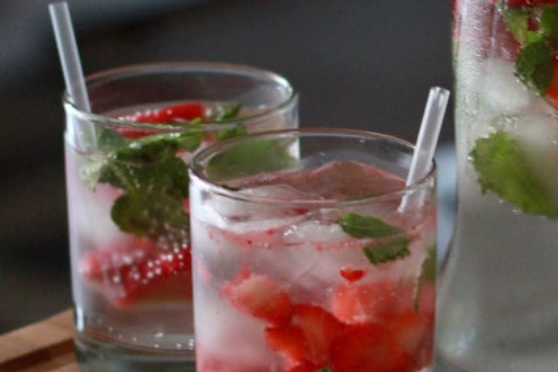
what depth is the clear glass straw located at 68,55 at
Along the camera's viewing axis, the clear glass straw located at 68,55 is 74.3 cm out.

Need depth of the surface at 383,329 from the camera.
The distance from the camera to the surface at 383,329 comes out to 65.9 cm.

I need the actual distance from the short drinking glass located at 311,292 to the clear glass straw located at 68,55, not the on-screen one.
The segment joining the short drinking glass located at 311,292 and the clear glass straw located at 68,55 has a length of 14.3 cm.

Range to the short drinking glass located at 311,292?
The image puts the short drinking glass located at 311,292 at a depth of 65.3 cm.

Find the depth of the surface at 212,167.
The distance between the lens and the surface at 212,167 is 67.4 cm.

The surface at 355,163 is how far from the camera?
In this image, the depth of the surface at 355,163 is roughly 69.2 cm.

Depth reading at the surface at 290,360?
The surface at 290,360 sits 65.2 cm from the camera.

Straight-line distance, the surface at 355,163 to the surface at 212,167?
Straight-line distance, the surface at 355,163 to the surface at 212,167: 4.5 cm.

